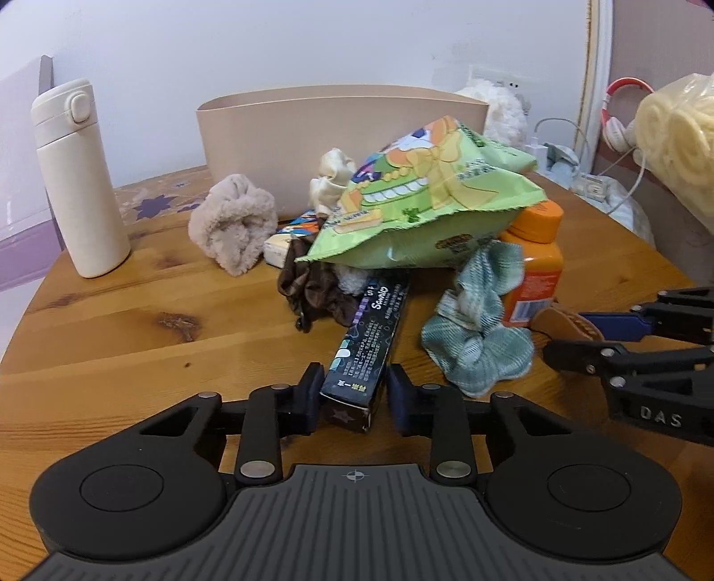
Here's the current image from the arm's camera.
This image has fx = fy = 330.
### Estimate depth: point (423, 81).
Its depth is about 532 mm.

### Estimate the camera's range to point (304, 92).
Depth: 393 mm.

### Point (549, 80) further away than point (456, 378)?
yes

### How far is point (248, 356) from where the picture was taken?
187 mm or so.

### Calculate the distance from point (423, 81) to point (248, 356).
About 592 mm.

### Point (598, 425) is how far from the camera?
Maybe 141 mm.

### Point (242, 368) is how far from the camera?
I'd estimate 179 mm.

